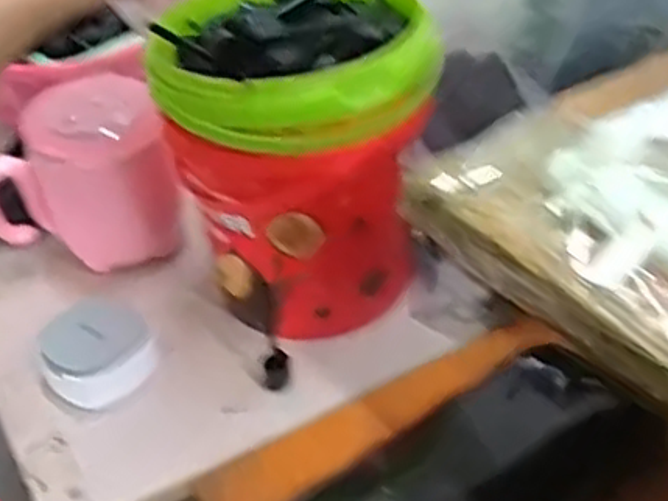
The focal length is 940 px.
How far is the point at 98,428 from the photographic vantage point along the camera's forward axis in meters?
0.462

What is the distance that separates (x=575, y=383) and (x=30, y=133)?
0.348 meters

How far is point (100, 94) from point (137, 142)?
4.4 cm

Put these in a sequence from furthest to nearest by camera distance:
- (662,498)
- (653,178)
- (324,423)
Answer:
(324,423)
(662,498)
(653,178)

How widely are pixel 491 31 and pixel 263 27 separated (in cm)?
17.6

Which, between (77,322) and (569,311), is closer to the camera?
(569,311)

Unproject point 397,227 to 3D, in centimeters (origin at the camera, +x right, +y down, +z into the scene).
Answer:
(3.1, -1.1, 46.6)

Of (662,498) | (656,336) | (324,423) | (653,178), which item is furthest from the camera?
(324,423)

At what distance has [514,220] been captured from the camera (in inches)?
12.93

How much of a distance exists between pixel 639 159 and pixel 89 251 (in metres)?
0.329

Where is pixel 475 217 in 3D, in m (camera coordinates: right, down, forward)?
(0.050, -0.012, 0.336)

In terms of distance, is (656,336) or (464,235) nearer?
(656,336)

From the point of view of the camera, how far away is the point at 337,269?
1.528ft

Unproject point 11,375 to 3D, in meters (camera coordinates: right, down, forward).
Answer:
(-0.171, 0.066, 0.497)

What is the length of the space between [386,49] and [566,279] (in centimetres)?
15.1

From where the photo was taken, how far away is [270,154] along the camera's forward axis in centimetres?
41.1

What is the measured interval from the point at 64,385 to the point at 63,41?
286 millimetres

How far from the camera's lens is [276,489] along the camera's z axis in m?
0.409

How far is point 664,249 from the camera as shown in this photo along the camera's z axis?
292 mm

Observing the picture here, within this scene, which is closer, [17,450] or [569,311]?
[569,311]

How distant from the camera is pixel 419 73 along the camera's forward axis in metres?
0.412

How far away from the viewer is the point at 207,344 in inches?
19.62

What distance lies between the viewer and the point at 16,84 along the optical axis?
1.981 ft
